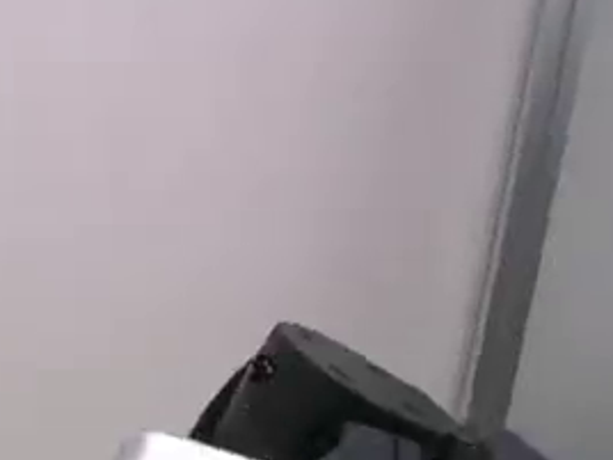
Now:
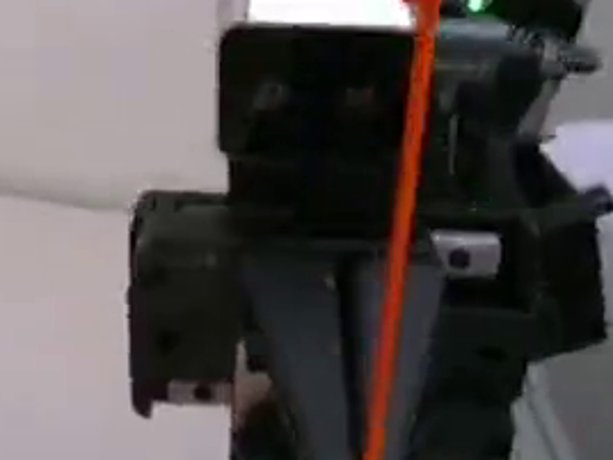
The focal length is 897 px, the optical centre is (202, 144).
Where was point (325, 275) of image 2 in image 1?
out of view
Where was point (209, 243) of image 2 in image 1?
out of view
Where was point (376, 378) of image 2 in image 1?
out of view
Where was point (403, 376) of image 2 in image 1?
out of view
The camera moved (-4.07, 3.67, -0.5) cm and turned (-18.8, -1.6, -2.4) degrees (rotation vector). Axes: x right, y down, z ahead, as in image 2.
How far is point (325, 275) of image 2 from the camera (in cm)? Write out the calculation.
In image 1: out of view, so can't triangulate
Depth ~ 20.2 cm
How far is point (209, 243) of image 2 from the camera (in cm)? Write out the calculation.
In image 1: out of view, so can't triangulate
Depth ~ 21.4 cm
